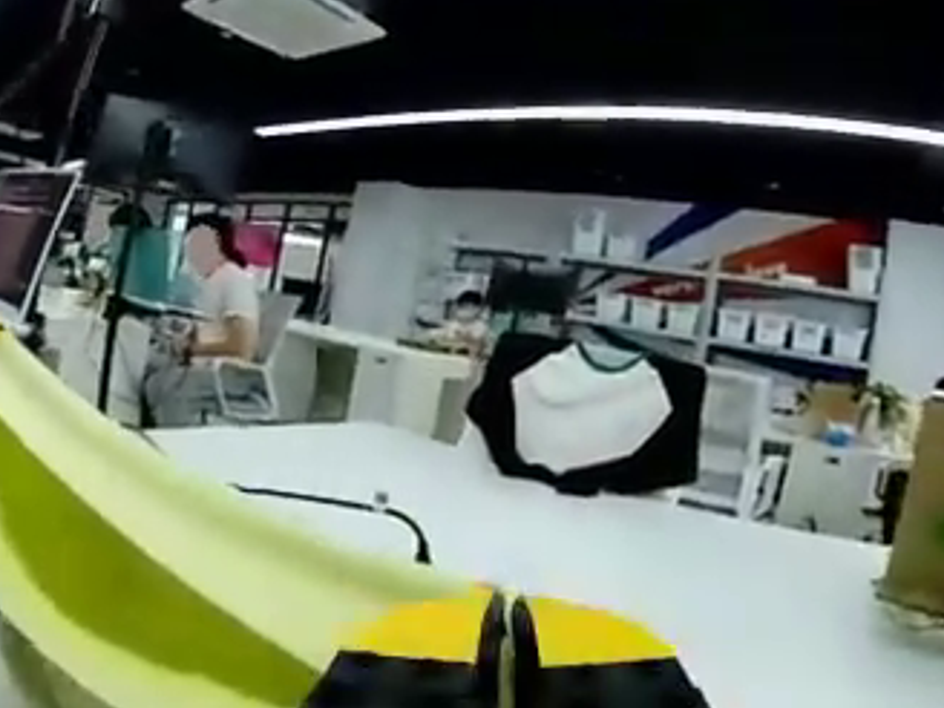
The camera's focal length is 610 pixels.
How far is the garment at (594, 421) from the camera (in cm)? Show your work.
Physical size ≈ 45.6 cm
Edge pixels: (471, 400), (698, 439)
Apparent size = √((698 − 471)² + (439 − 400)²) = 230 px
Depth = focal length × physical size ÷ apparent size = 610 × 45.6 ÷ 230 = 120.9 cm
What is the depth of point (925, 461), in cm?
59.5
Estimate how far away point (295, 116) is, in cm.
491.1
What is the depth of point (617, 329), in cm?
530.0
